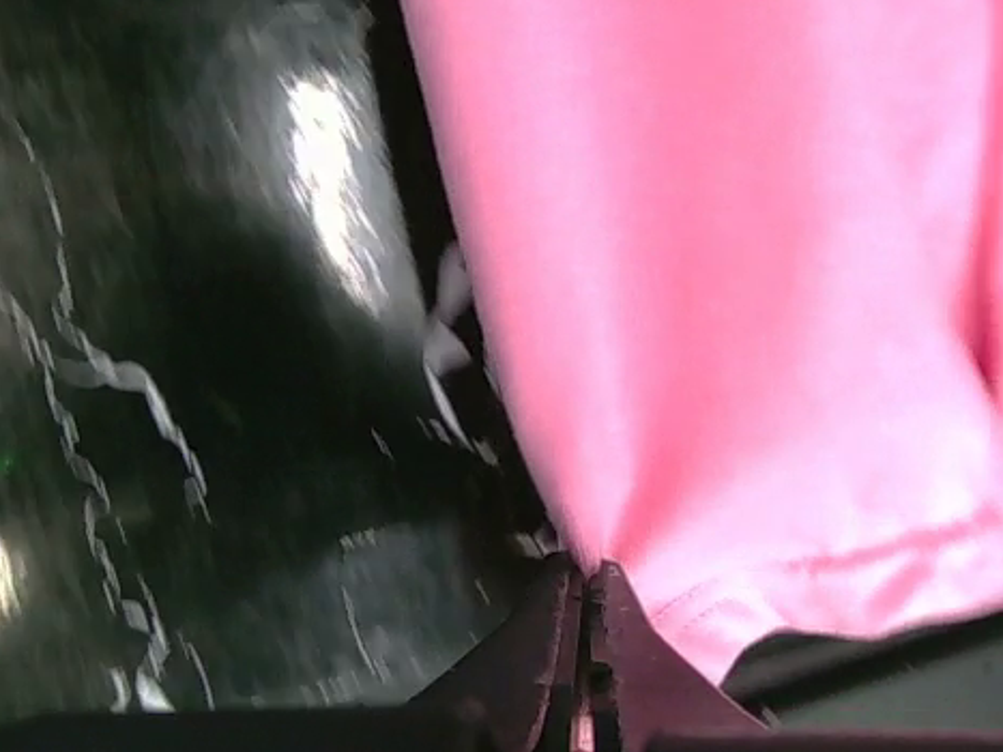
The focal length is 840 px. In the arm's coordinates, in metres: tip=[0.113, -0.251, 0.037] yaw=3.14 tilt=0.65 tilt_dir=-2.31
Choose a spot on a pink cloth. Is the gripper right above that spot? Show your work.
Pink cloth: pixel (817, 222)
Spot straight below the gripper: (525, 523)
Offset right in the image: about 0.057 m
Offset up in the image: about 0.059 m
Image right, in the arm's axes = (cos(yaw), sin(yaw)) = (cos(3.14), sin(3.14)) = (-1.000, 0.002)
Image up, in the arm's axes = (-sin(yaw), cos(yaw)) = (-0.002, -1.000)
Move = offset right * image right + offset up * image up = 0.057 * (-1.000, 0.002) + 0.059 * (-0.002, -1.000) = (-0.057, -0.059) m
Target = tip + move = (0.113, -0.251) + (-0.057, -0.059) = (0.056, -0.310) m
Distance to move = sqrt((-0.057)^2 + (-0.059)^2) = 0.082 m
Lined up (within 0.02 m)? 0.082 >= 0.02, so no
